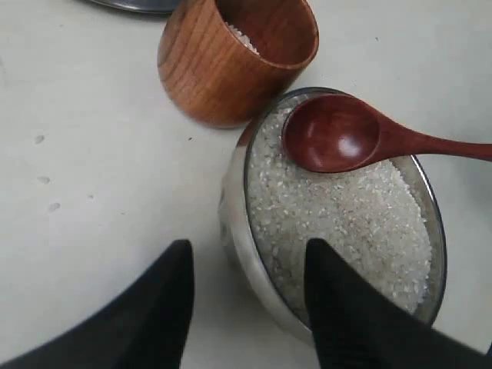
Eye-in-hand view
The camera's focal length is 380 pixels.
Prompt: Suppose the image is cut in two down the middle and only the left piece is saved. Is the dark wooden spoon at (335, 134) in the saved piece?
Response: No

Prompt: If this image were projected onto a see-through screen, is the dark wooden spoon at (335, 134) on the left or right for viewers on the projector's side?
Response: Right

